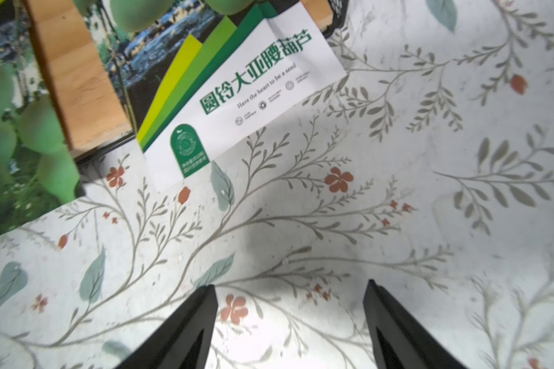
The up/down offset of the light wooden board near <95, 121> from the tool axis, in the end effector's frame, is 6.0 cm up.
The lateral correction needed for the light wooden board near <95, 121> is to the left.
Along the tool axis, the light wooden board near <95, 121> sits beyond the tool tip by 6.2 cm.
